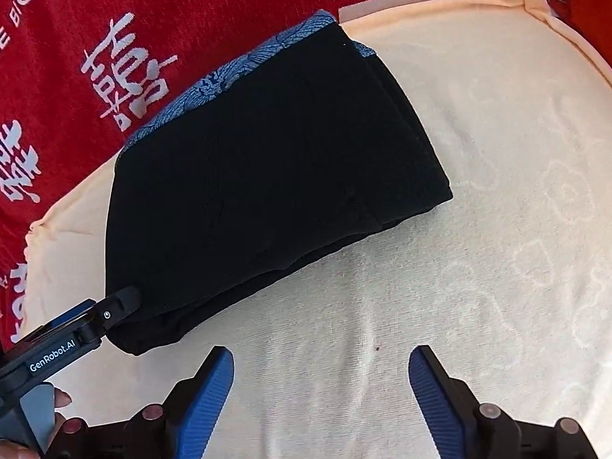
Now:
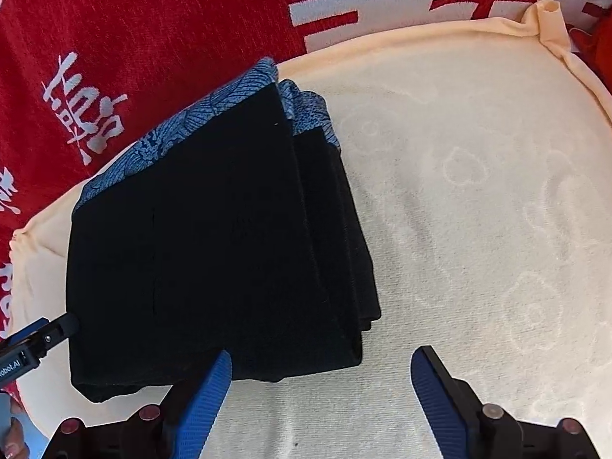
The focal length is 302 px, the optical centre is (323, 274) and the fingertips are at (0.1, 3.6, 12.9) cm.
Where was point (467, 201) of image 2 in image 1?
[494, 113]
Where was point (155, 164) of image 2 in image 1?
[217, 97]
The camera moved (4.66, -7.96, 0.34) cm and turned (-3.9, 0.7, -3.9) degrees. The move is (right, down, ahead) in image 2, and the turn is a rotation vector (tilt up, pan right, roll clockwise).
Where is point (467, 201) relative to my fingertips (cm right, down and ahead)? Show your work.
Same point in image 1: (494, 113)
Lens distortion: too large to triangulate
Depth ~ 16.8 cm
Right of the camera ~ 8.9 cm
Down from the camera ~ -4.5 cm
From the fingertips = (right, down, depth) - fingertips = (8.9, -4.5, 16.8) - (0.1, 3.6, 12.9) = (8.8, -8.1, 3.9) cm
Between the fingers? no
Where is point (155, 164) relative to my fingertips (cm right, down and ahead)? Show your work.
Same point in image 1: (217, 97)
Lens distortion: too large to triangulate
Depth ~ 18.2 cm
Right of the camera ~ -12.1 cm
Down from the camera ~ -7.9 cm
From the fingertips = (right, down, depth) - fingertips = (-12.1, -7.9, 18.2) - (0.1, 3.6, 12.9) = (-12.2, -11.5, 5.3) cm
Between the fingers? no
